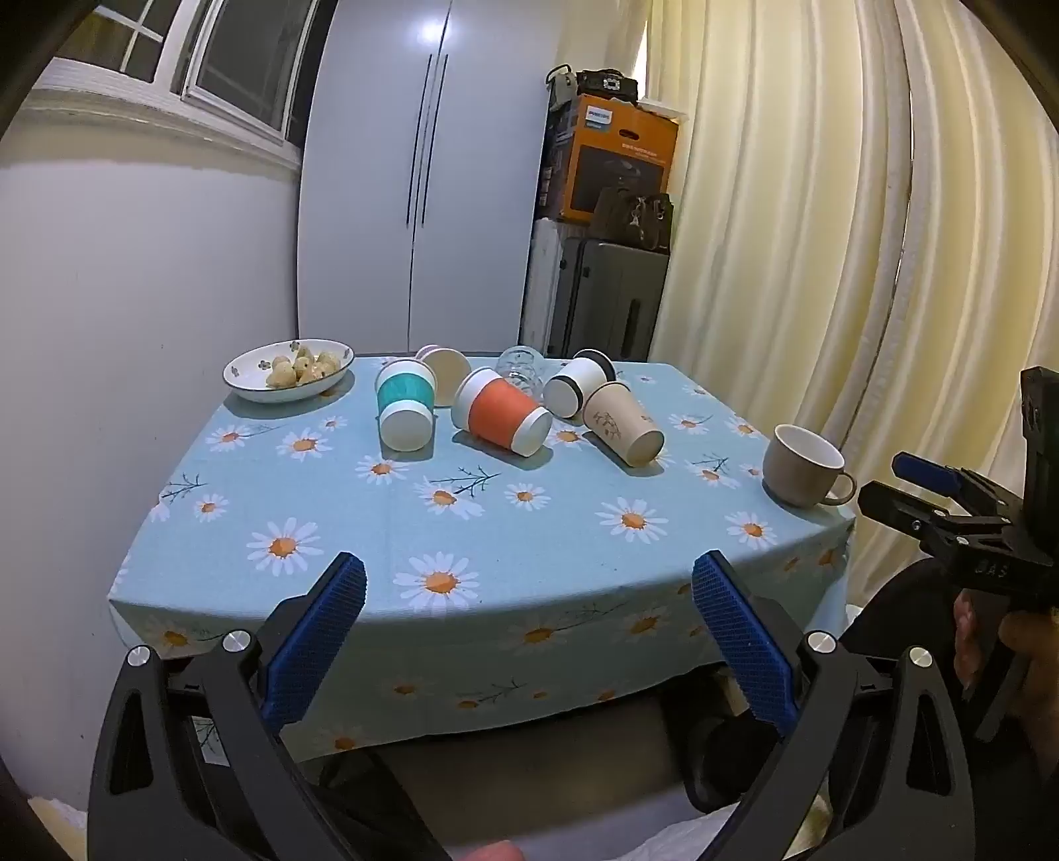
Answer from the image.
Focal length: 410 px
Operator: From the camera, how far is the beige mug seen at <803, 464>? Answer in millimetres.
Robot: Around 380 millimeters.
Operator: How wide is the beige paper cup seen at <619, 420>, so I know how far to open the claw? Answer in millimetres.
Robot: Around 59 millimeters.
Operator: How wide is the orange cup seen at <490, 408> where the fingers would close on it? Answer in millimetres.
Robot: Around 64 millimeters.
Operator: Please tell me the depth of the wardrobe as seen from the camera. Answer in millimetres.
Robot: Around 1327 millimeters.
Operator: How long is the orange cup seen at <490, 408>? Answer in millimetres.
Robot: Around 107 millimeters.
